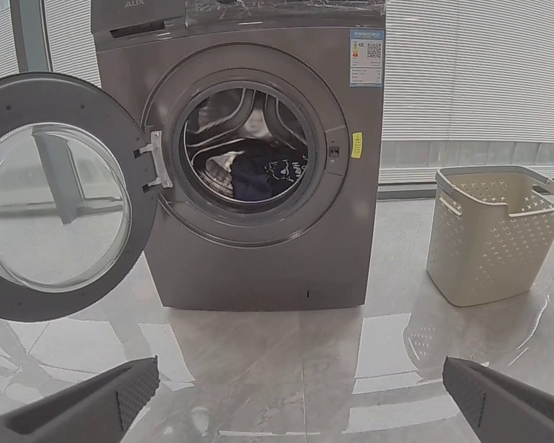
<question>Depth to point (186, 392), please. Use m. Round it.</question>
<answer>Looks like 0.65 m.</answer>
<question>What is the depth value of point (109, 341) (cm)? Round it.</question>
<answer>That's 78 cm.</answer>
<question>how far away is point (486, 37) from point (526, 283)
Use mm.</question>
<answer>My estimate is 1125 mm.</answer>
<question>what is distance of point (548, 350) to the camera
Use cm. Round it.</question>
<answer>It's roughly 61 cm from the lens.</answer>
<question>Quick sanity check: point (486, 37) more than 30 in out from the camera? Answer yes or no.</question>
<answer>yes</answer>
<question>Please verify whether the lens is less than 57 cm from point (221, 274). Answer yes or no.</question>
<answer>no</answer>
